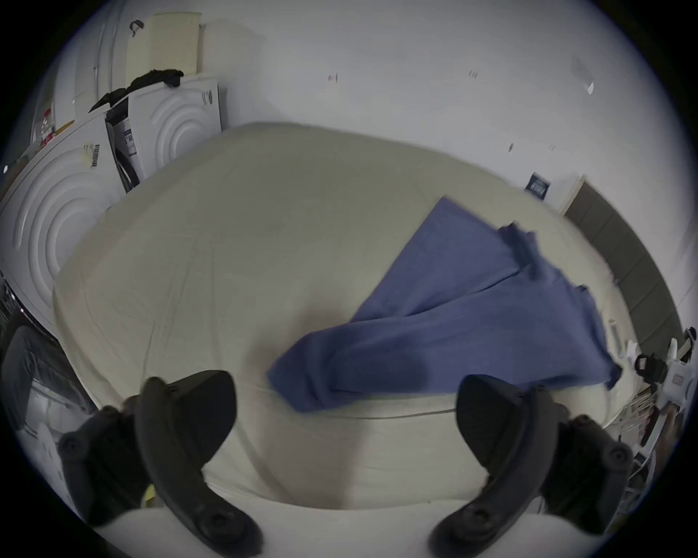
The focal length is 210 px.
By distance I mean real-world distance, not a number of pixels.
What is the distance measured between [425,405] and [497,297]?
0.191 meters

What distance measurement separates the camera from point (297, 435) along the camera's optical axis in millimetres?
139

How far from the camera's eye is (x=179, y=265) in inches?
8.94

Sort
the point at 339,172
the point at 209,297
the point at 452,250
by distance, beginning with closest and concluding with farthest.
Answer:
the point at 209,297 → the point at 452,250 → the point at 339,172

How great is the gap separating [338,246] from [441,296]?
0.150 metres

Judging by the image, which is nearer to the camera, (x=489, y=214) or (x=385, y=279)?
(x=385, y=279)

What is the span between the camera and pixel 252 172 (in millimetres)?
399

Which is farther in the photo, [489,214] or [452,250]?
[489,214]

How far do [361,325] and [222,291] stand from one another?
0.165 meters

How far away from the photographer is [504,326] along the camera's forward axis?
0.731ft

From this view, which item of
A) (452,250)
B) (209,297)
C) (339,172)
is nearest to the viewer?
(209,297)

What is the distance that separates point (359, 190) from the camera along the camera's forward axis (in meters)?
0.384

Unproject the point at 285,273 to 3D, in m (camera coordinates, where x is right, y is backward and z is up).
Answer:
(-0.078, -0.242, 0.008)

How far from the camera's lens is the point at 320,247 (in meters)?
0.273

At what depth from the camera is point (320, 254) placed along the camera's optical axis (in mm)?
265

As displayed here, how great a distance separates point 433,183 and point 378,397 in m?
0.514

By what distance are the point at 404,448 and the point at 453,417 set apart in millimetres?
60

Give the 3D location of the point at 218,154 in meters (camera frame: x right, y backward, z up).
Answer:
(-0.403, -0.475, 0.386)

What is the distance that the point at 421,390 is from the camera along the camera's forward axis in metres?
0.169

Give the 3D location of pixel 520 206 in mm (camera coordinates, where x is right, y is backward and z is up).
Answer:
(637, -561, 272)

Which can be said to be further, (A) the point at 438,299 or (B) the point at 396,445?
(A) the point at 438,299

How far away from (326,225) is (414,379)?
0.238m

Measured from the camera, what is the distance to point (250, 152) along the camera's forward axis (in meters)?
0.483
